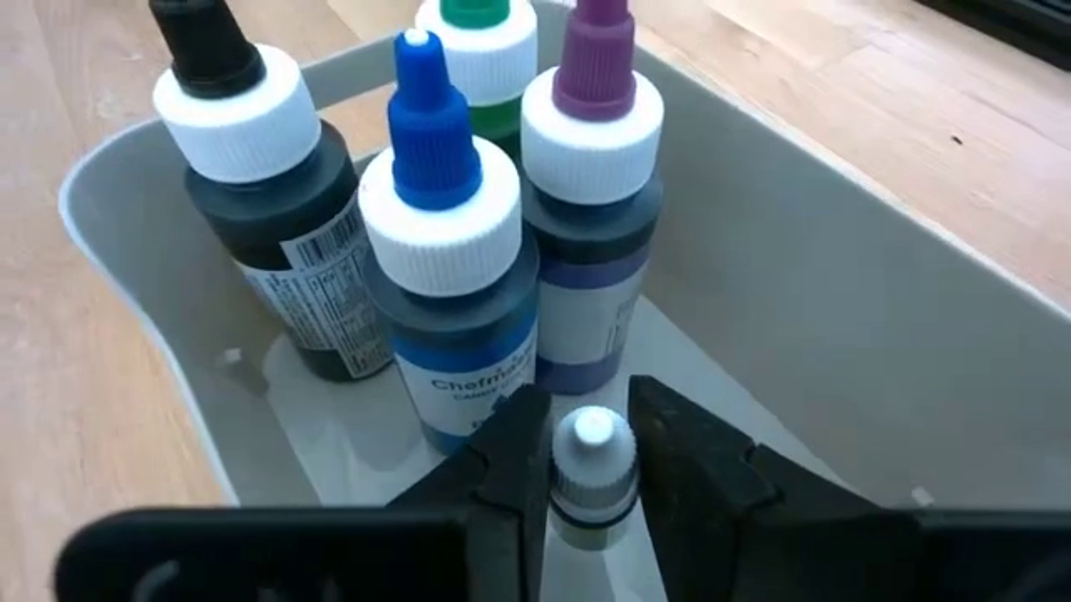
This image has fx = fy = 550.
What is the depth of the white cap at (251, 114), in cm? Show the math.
True size ~ 2.6 cm
Endpoints: (173, 137), (310, 98)
Size in pixels = sqrt((310 - 173)**2 + (137 - 98)**2) = 142 px
Depth = focal length * true size / size in pixels = 550 * 2.6 / 142 = 10.1 cm
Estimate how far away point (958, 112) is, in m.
0.264
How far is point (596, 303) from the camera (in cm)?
12.7
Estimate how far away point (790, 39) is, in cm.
29.9
